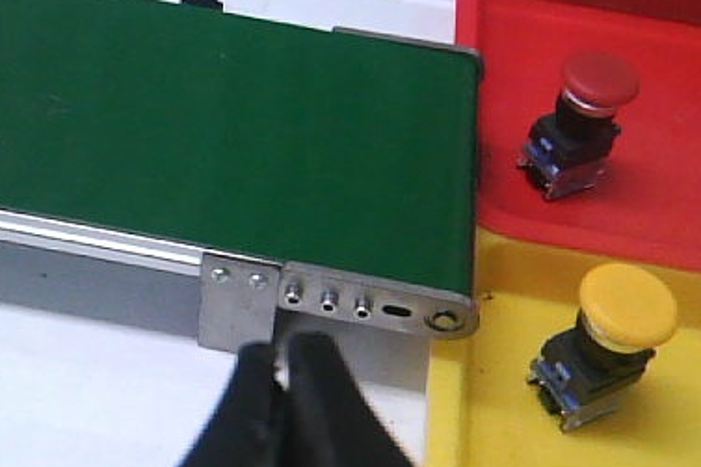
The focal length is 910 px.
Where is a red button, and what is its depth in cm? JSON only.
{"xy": [595, 79], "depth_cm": 44.5}
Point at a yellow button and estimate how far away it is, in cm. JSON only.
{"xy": [629, 307], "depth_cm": 35.5}
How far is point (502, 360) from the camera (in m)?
0.42
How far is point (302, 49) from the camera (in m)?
0.46
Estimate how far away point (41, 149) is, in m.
0.40
